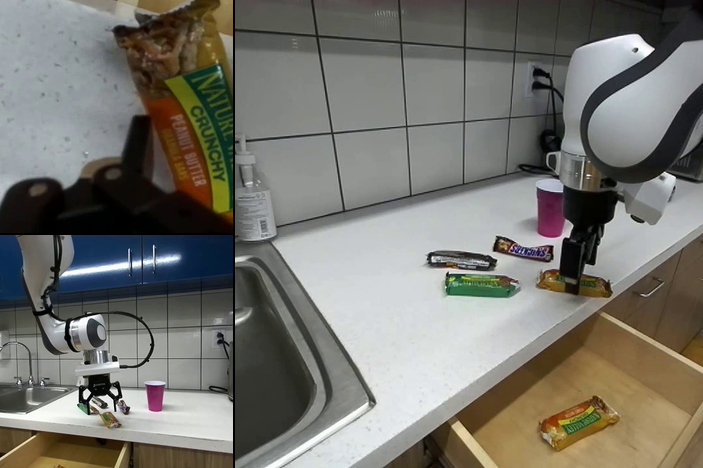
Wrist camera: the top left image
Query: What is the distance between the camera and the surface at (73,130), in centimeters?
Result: I'd say 22.1 centimeters.
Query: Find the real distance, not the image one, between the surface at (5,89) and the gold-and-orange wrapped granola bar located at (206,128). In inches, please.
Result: Roughly 4.1 inches in a straight line.
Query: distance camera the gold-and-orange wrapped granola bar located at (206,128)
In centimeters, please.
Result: Somewhere near 17.7 centimeters.
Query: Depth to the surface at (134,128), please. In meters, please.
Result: 0.145 meters from the camera.
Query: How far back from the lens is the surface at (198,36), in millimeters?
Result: That's 167 millimeters.
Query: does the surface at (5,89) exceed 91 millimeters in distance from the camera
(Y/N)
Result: Y
